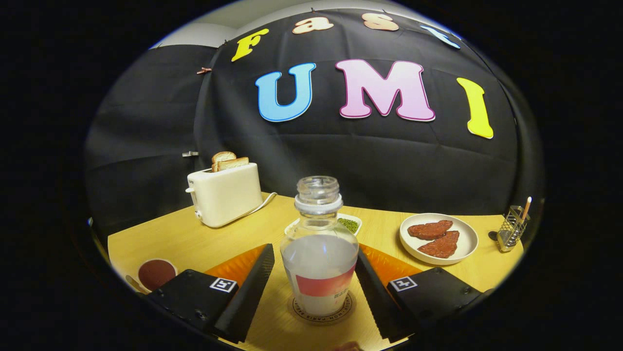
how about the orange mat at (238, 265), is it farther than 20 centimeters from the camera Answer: No.
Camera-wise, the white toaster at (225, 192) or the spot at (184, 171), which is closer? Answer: The white toaster at (225, 192).
